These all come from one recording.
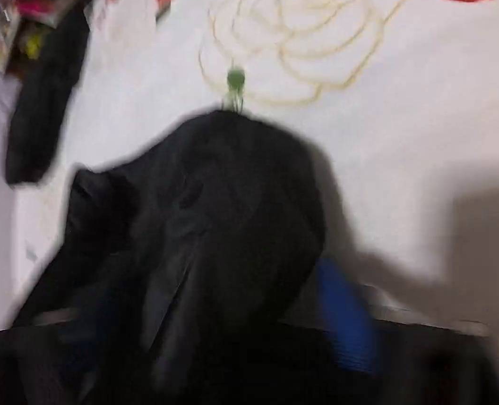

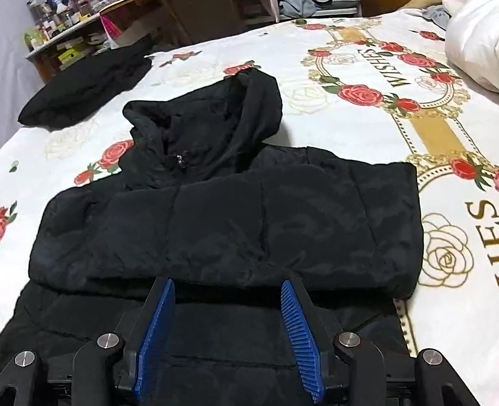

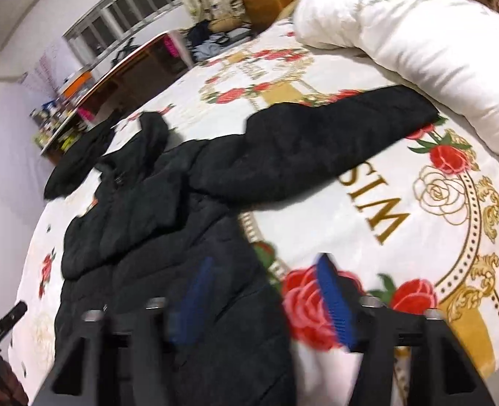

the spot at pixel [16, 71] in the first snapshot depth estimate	46.6 inches.
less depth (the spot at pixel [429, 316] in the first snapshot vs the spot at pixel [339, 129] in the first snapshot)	The spot at pixel [429, 316] in the first snapshot.
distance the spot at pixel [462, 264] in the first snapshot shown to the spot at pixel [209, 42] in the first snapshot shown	10.7 inches.
